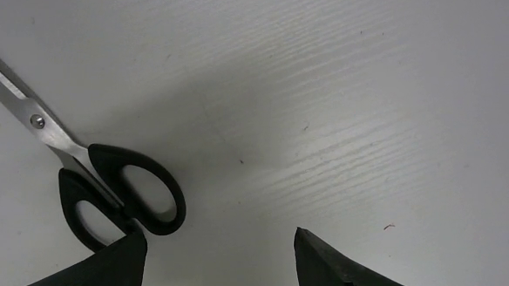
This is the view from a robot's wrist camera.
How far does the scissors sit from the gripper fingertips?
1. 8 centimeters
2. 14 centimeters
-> 1.
